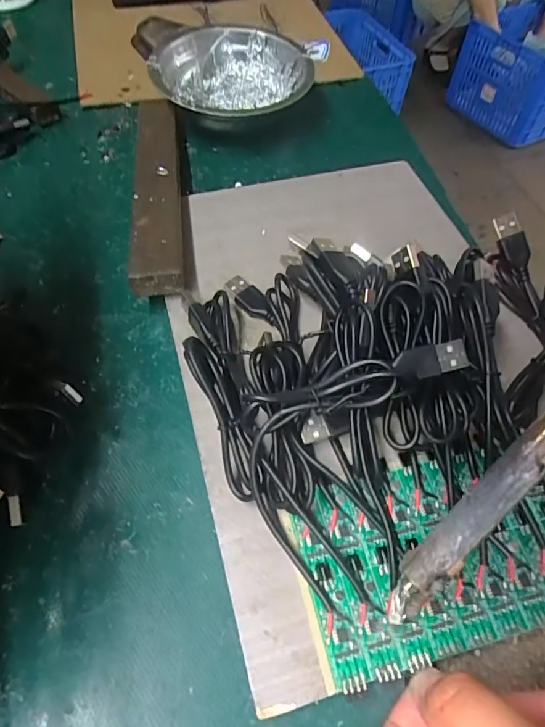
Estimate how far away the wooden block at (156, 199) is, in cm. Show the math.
Endpoints: (157, 100), (156, 297)
Actual size ≈ 13.3 cm
Size in pixels = √((157 − 156)² + (297 − 100)²) = 197 px
Focal length ≈ 460 px
Depth = focal length × actual size / size in pixels = 460 × 13.3 / 197 = 31.1 cm
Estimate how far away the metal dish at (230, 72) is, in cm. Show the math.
Endpoints: (148, 72), (315, 72)
Actual size ≈ 13.0 cm
Size in pixels = 315 − 148 = 167 px
Depth = focal length × actual size / size in pixels = 460 × 13.0 / 167 = 35.8 cm
